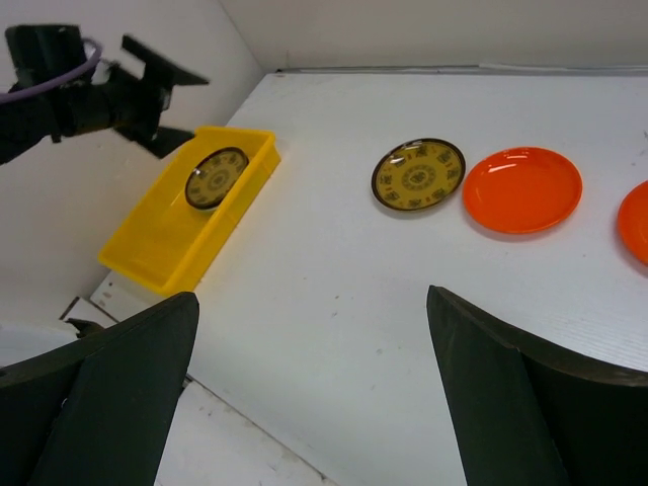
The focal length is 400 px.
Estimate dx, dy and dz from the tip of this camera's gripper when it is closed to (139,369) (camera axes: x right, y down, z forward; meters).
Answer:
(-0.043, 0.013, -0.047)

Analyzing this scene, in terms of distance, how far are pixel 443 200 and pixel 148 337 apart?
553 millimetres

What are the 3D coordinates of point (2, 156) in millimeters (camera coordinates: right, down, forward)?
(-335, -93, 409)

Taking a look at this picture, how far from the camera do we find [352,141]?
76.1cm

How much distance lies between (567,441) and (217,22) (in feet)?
3.610

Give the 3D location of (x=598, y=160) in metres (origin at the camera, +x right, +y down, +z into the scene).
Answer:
(0.374, -0.117, 0.542)

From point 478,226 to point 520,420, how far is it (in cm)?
51.8

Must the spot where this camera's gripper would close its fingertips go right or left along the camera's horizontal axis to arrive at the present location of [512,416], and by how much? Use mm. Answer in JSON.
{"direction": "right", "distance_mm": 44}

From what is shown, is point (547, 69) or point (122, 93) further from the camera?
point (547, 69)

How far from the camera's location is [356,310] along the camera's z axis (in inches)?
22.25

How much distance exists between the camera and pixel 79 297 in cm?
83.2

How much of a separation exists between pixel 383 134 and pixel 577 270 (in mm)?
404

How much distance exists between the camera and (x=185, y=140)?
0.629 meters

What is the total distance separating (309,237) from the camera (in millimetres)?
674

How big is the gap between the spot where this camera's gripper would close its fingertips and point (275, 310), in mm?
484

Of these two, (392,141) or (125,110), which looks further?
(392,141)

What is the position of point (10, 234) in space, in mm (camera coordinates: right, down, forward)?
(-572, -21, 717)

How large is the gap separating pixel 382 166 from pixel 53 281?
2.238 feet

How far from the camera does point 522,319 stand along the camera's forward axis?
18.58 inches

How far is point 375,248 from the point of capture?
23.98 inches

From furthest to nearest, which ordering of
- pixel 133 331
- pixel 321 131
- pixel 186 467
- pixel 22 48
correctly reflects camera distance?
pixel 321 131 > pixel 186 467 > pixel 22 48 > pixel 133 331

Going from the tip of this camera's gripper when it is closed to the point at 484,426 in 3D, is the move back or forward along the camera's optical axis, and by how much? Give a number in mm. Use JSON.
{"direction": "back", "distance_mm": 52}

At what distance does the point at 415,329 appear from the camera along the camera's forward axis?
516mm

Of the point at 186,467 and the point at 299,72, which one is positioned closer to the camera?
the point at 186,467

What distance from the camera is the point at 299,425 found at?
508 mm

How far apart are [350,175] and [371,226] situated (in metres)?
0.125

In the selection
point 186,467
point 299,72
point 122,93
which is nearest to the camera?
point 122,93
